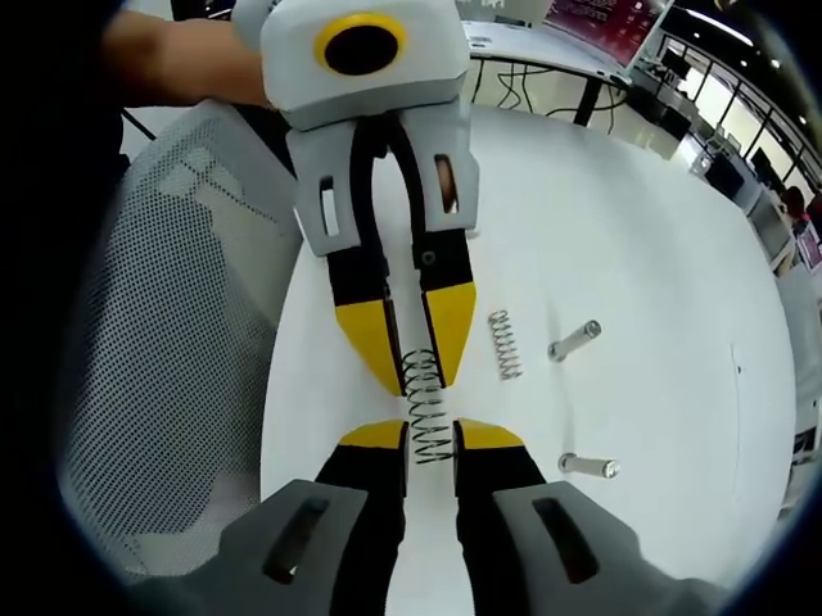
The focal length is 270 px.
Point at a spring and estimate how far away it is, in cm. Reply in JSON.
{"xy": [509, 365], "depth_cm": 19.2}
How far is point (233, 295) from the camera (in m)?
0.201
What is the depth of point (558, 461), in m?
0.159
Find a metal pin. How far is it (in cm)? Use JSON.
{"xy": [560, 349], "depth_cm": 18.2}
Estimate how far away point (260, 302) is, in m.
0.230
